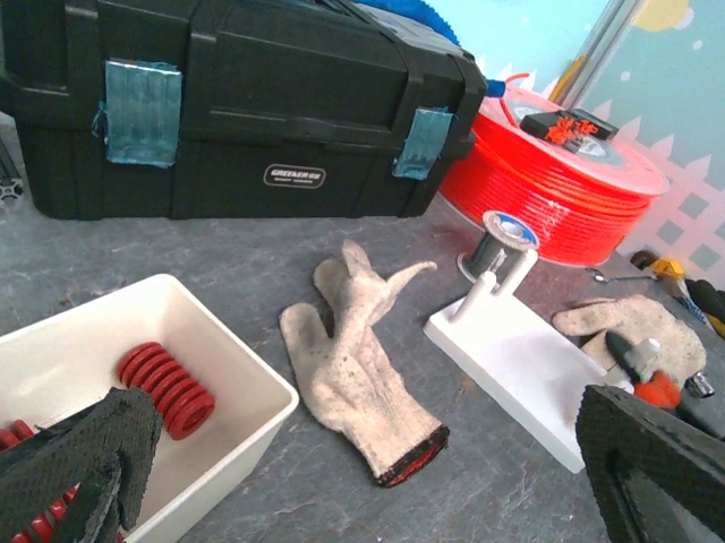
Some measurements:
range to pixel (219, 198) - 39.9 cm
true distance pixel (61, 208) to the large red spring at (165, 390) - 20.1 cm
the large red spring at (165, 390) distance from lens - 24.2 cm
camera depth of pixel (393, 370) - 32.7 cm
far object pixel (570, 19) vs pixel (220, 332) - Pixel (570, 19)
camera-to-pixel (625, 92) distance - 72.0 cm
